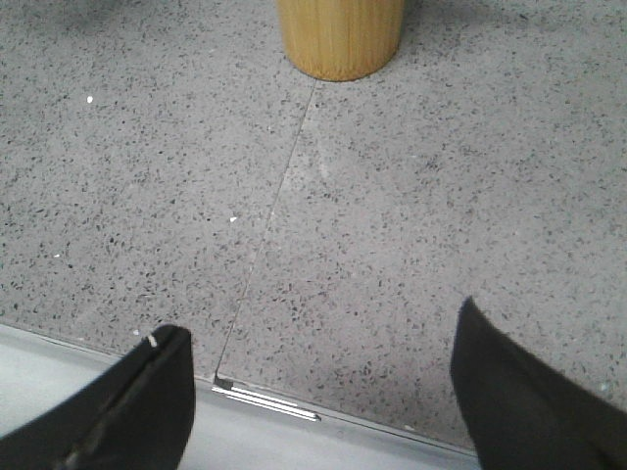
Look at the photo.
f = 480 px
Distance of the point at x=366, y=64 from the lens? I'd say 31 cm.
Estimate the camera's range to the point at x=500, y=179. 28 cm, roughly.
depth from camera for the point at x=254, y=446 Its depth is about 23 cm.
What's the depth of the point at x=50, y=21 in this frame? Somewhere near 37 cm.
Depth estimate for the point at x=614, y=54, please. About 31 cm.
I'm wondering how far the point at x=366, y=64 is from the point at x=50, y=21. I'd say 24 cm.
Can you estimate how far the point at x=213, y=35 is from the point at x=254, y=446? Around 27 cm.
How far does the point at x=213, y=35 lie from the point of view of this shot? About 34 cm.
